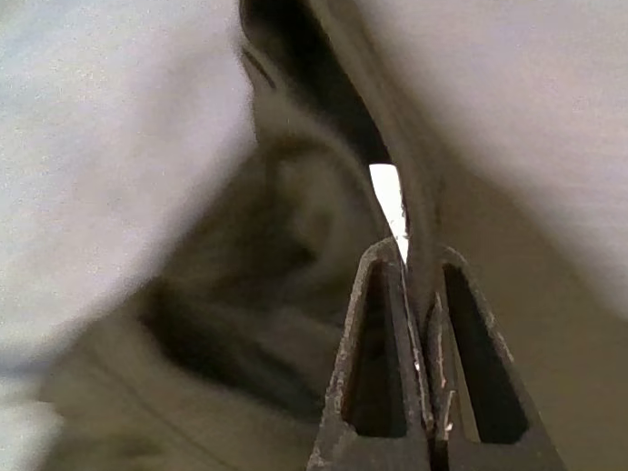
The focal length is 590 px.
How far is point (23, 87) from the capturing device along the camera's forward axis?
0.693 feet

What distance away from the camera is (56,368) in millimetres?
207

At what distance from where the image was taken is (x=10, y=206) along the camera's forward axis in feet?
0.676

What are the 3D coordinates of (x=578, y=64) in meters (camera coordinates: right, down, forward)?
(0.099, -0.064, 0.216)

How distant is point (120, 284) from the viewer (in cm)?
20.2

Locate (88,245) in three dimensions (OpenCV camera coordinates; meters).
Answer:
(-0.075, 0.004, 0.203)

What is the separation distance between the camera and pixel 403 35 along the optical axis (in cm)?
21.7

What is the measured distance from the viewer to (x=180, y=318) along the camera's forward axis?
0.212m

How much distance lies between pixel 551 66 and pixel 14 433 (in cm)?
23.2

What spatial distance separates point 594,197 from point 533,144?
0.031 m

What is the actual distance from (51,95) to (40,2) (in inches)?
1.29

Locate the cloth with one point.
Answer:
[399,135]

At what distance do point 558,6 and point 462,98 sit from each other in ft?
0.165

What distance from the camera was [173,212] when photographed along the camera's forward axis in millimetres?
207

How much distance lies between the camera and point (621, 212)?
8.43 inches
